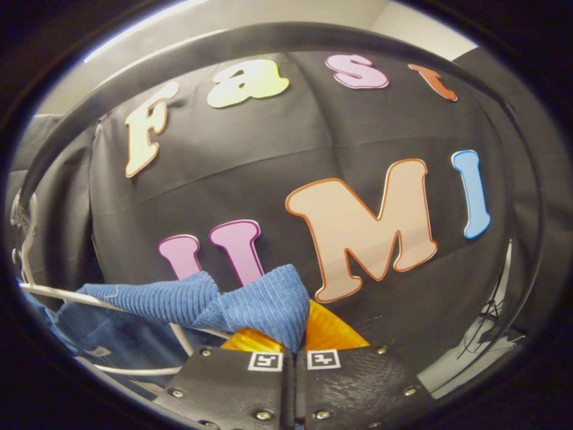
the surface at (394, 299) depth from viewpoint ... 39.0 cm
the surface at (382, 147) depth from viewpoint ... 38.0 cm
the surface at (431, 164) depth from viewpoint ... 36.9 cm
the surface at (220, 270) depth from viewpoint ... 42.3 cm
